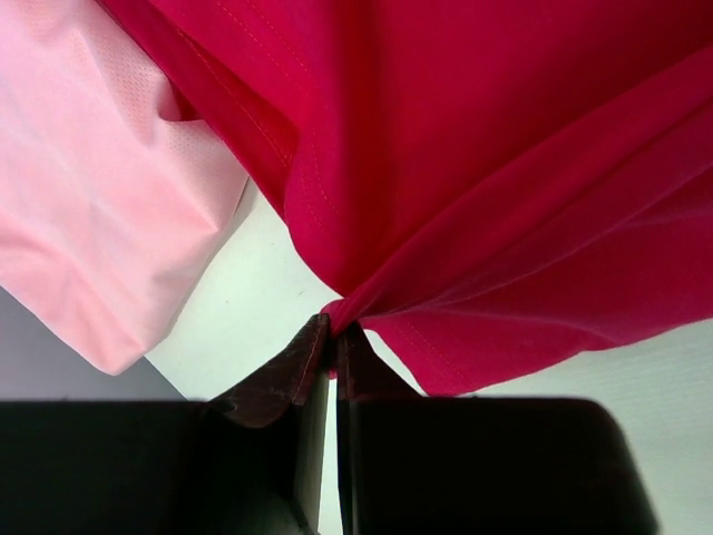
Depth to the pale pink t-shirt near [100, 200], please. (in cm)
Roughly 20.2 centimetres.

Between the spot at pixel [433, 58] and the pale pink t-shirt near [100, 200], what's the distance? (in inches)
Somewhere around 6.4 inches.

